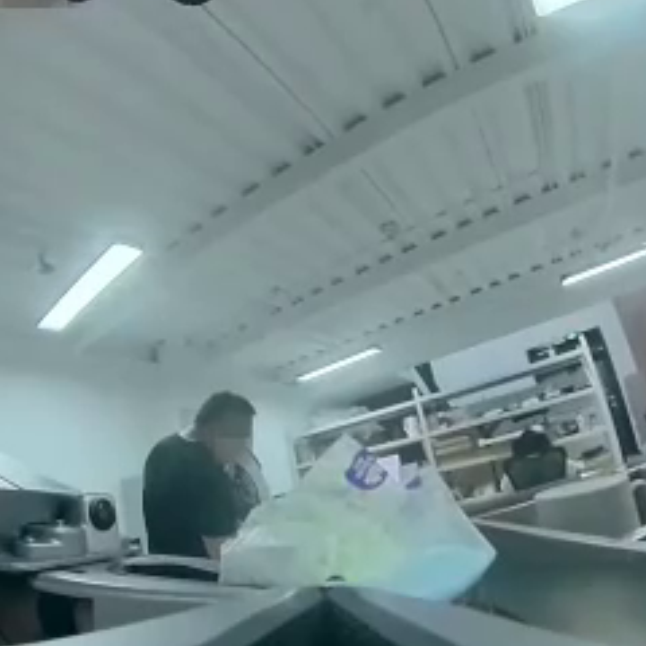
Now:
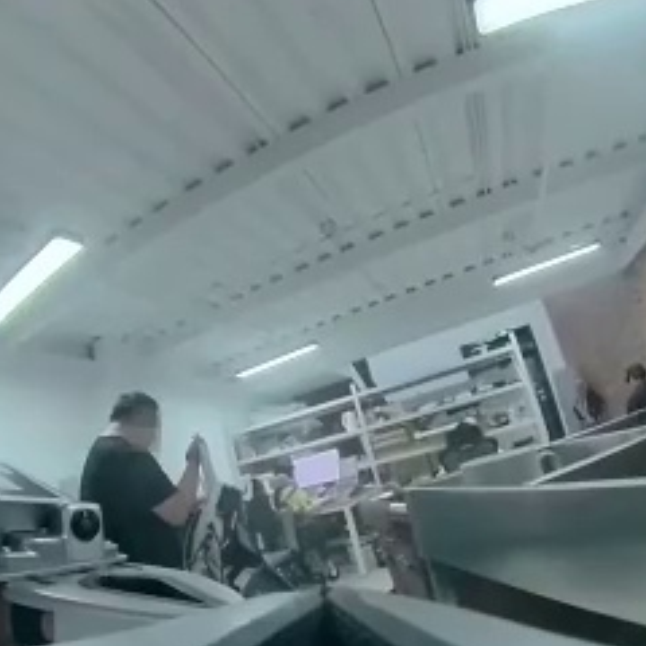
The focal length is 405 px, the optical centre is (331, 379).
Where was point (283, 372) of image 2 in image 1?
[345, 376]
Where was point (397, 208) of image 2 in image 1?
[459, 206]
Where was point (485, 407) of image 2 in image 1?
[553, 414]
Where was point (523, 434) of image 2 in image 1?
[593, 443]
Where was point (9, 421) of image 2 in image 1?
[74, 421]
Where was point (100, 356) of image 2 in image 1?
[164, 360]
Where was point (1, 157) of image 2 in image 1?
[60, 167]
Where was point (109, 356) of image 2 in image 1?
[172, 360]
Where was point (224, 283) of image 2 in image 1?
[285, 287]
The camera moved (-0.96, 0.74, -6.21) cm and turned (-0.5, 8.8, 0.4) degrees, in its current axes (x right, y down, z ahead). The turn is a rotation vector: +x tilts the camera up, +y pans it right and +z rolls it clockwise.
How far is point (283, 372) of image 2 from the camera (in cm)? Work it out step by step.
Match in image 1: (345, 376)
Lens distortion: small
Without the rotation = (345, 376) rotated by (0.5, -8.8, -0.4) degrees = (283, 373)
Parallax in y = 373 − 372 = 1 px, too small to triangulate
Depth ≈ 471.4 cm
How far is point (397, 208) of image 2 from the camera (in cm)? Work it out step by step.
Match in image 1: (459, 206)
Lens distortion: too large to triangulate
Depth ≈ 298.7 cm
